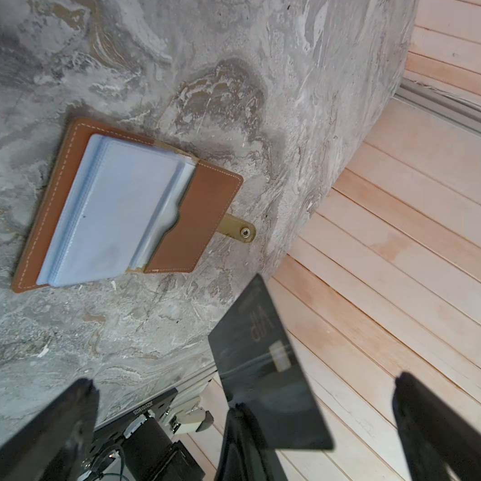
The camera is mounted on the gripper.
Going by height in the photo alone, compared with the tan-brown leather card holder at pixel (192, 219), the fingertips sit lower.
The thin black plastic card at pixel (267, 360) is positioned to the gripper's right.
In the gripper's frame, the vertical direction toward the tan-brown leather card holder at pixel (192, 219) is down.
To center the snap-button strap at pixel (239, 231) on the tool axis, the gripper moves 1 mm to the right and 70 mm down.
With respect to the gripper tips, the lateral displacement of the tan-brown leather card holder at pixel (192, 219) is 40 mm to the left.
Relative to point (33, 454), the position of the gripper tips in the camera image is higher.
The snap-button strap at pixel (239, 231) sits 233 mm from the gripper's fingertips.
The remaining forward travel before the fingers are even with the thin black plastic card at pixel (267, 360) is 19 mm.
